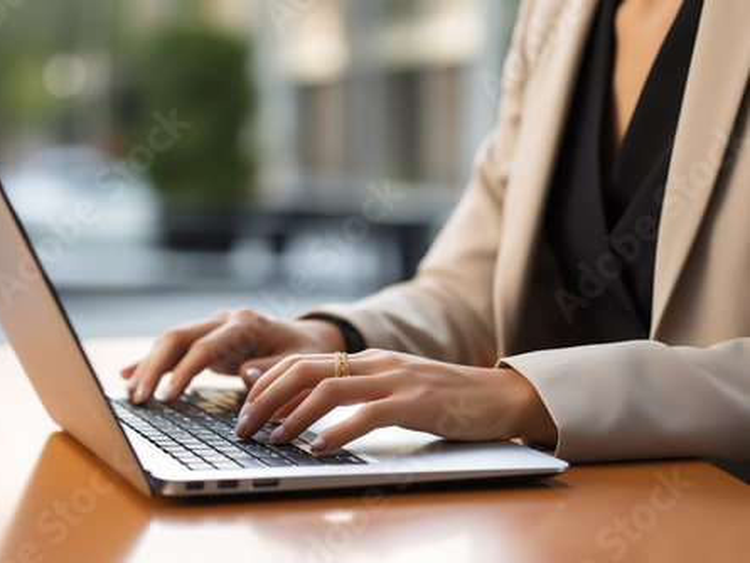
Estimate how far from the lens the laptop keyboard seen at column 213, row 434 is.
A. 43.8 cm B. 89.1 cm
B
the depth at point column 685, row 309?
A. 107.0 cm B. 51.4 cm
A
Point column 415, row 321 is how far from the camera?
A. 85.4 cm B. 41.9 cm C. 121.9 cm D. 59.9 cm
C
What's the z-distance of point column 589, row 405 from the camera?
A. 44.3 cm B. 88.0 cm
B
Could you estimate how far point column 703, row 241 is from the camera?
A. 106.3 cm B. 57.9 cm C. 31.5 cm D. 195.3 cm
A
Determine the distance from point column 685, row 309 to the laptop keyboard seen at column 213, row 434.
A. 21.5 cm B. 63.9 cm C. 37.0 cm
C
